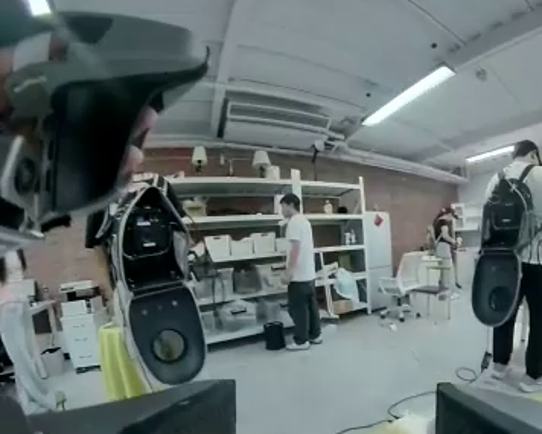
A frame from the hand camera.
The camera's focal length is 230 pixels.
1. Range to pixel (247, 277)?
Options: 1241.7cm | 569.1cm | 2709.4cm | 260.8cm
260.8cm
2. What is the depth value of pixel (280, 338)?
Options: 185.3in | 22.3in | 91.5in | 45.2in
91.5in
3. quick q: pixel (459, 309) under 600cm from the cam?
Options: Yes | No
Yes
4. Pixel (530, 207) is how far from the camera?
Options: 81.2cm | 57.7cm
81.2cm
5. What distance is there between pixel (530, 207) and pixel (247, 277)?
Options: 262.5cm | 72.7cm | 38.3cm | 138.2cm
262.5cm
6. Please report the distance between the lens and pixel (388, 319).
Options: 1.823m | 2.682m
2.682m
